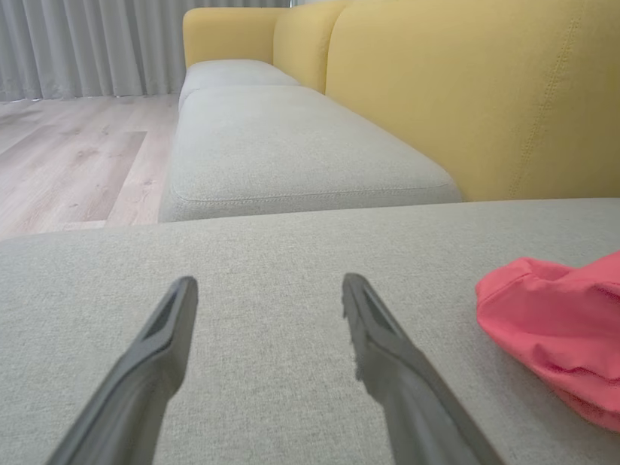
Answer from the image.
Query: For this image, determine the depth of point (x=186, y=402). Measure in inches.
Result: 8.5
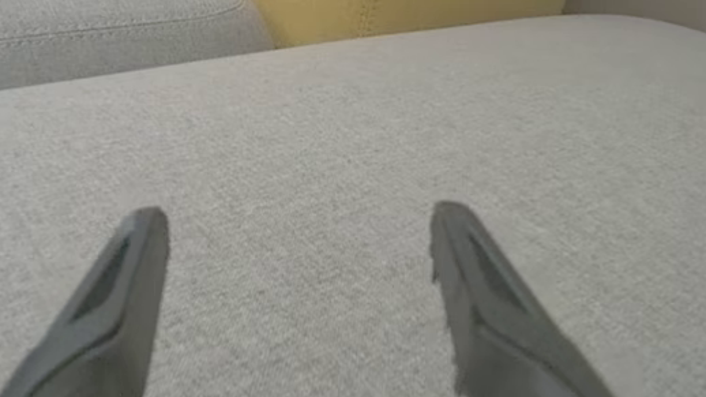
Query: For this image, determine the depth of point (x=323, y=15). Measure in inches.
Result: 22.3
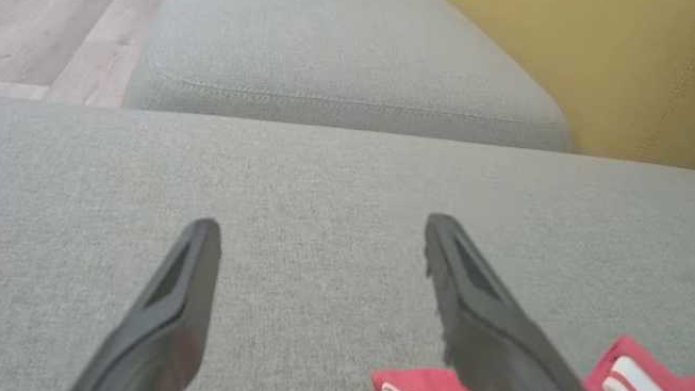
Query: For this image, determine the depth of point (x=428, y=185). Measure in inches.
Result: 14.6
